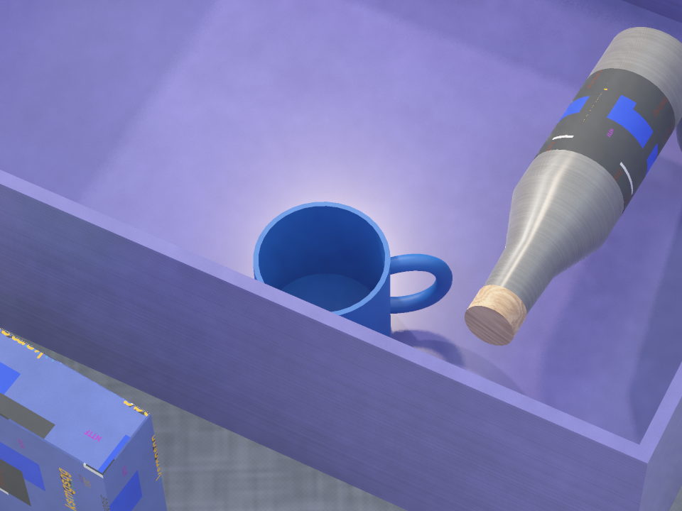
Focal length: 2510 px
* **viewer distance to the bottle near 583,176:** 1.41 m
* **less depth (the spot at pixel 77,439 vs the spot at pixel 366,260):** the spot at pixel 77,439
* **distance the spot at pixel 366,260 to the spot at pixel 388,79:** 0.16 m
